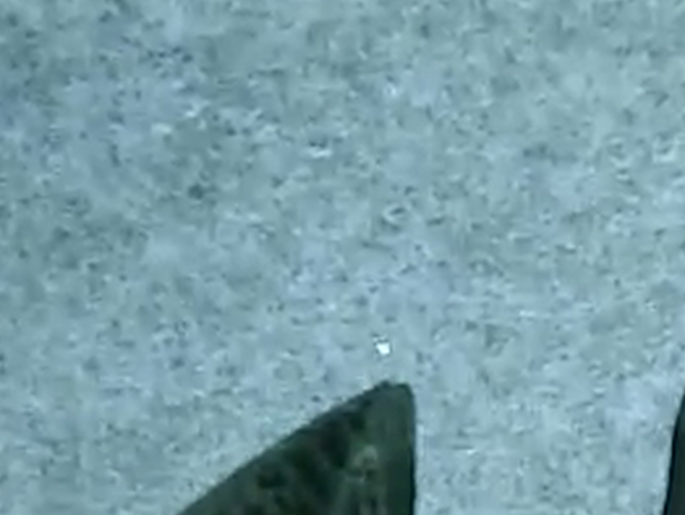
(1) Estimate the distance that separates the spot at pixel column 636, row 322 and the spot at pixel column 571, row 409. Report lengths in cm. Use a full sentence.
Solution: The actual distance between the spot at pixel column 636, row 322 and the spot at pixel column 571, row 409 is close to 1.8 cm.
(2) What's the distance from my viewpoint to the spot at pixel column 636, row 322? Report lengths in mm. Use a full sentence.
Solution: Looking through the camera, the spot at pixel column 636, row 322 is about 191 mm away.
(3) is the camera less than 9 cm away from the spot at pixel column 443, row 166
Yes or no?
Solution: No.
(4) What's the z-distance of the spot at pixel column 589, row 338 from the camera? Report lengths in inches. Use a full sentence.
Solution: In this image, the depth of the spot at pixel column 589, row 338 is roughly 7.6 in.
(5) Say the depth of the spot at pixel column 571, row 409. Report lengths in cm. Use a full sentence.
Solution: The spot at pixel column 571, row 409 sits 19.5 cm from the camera.
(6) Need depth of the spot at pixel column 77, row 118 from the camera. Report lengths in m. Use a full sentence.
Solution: The estimated depth of the spot at pixel column 77, row 118 from the camera is 0.182 m.
